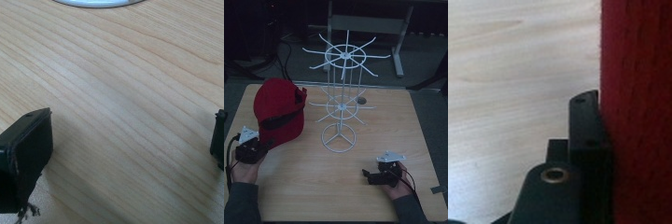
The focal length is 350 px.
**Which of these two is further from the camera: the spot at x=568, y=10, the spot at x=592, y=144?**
spot at x=568, y=10

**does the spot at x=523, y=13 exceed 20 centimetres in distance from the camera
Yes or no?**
yes

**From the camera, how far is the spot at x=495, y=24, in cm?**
27.6

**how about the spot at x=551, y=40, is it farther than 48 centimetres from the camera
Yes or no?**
no

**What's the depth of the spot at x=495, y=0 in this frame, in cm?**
29.5

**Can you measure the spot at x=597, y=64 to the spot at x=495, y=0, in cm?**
10.7

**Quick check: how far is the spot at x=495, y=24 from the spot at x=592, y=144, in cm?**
21.4

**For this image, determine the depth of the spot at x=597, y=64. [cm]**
25.9

